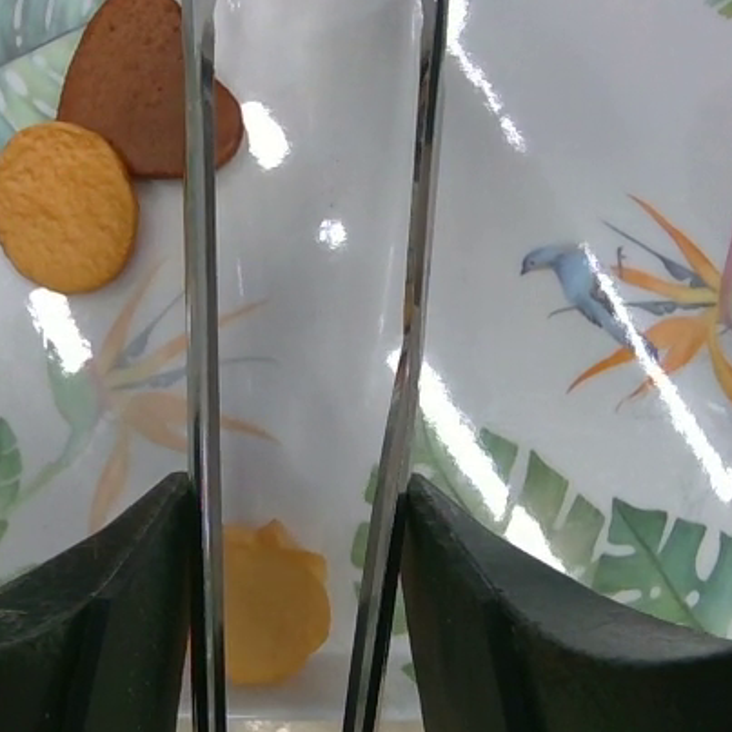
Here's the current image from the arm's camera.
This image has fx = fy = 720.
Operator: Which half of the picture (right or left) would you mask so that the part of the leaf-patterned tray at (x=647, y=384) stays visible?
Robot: left
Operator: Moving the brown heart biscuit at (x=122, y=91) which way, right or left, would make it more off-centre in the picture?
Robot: left
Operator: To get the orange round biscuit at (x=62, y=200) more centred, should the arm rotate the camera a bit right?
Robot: no
